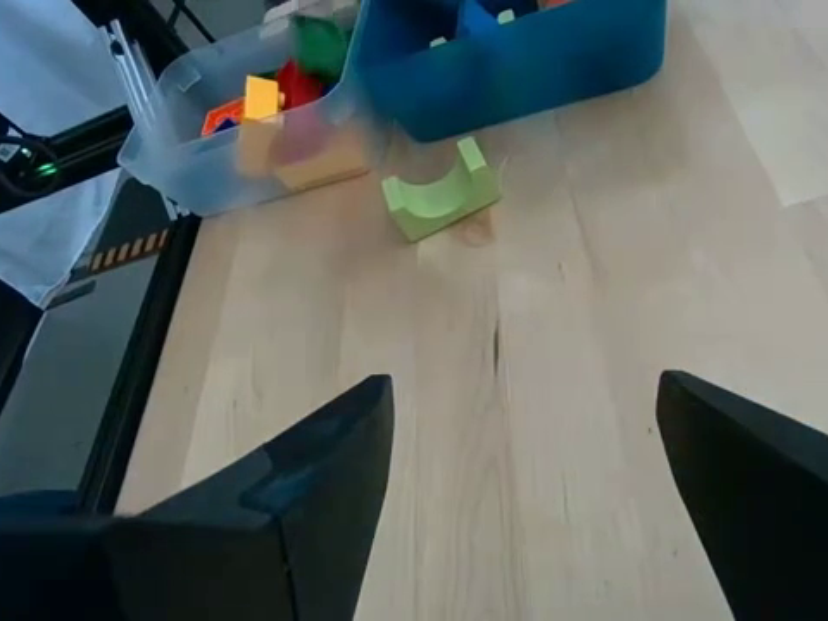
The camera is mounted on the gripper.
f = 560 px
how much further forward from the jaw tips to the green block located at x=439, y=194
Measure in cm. 23.5
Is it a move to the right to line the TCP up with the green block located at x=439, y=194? No.
